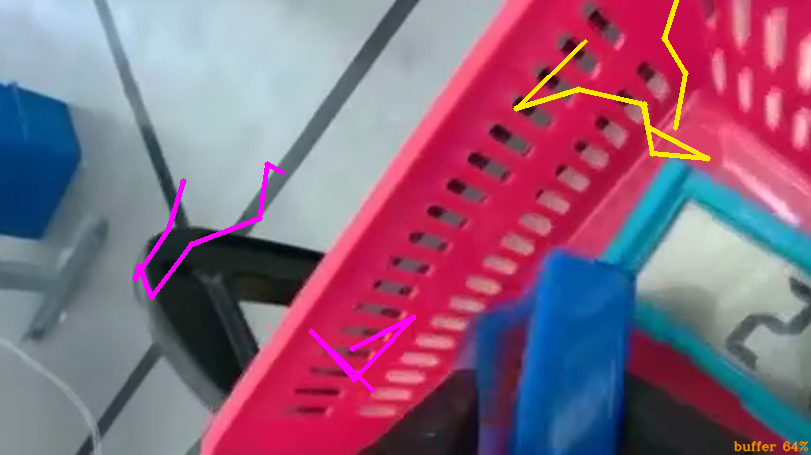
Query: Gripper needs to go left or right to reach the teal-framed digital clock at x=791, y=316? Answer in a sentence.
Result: I'd say right.
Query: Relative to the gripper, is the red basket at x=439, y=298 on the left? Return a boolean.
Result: true
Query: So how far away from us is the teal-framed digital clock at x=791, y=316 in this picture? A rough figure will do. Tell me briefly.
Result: Depth: 5 in.
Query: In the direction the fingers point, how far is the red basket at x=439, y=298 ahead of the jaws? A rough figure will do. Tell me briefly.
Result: 1 in more.
